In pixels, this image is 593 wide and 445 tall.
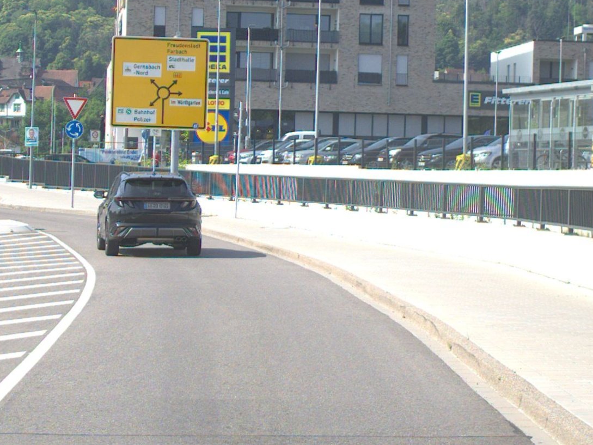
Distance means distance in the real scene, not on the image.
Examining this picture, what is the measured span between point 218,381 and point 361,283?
13.4 m

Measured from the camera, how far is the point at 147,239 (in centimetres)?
3629

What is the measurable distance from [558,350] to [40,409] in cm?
521

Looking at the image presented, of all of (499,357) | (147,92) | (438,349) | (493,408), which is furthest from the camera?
(147,92)

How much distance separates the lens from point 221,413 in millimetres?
11992

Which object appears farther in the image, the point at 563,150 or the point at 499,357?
the point at 563,150

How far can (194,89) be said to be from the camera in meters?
59.7

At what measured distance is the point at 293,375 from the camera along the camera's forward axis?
14480 mm

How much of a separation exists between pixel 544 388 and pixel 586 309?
27.5 feet

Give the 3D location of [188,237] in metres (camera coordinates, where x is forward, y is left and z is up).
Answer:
(35.75, 2.08, -0.28)

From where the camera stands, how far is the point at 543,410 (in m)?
12.0

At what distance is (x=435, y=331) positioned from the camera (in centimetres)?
1855

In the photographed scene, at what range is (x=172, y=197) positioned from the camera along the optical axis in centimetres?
3544

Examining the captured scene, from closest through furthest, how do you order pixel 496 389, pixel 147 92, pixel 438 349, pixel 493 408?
pixel 493 408
pixel 496 389
pixel 438 349
pixel 147 92

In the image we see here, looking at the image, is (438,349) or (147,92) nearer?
(438,349)

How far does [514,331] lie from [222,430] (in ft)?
21.3

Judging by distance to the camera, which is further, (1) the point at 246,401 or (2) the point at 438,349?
(2) the point at 438,349

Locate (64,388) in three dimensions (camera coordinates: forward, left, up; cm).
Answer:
(1321, 165, -117)

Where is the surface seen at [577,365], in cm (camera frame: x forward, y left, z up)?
(1441, -215, -109)

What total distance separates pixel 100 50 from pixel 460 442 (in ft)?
168

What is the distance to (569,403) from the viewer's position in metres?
12.1

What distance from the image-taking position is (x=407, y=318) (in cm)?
2013

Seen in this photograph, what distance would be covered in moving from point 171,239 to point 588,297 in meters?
13.8
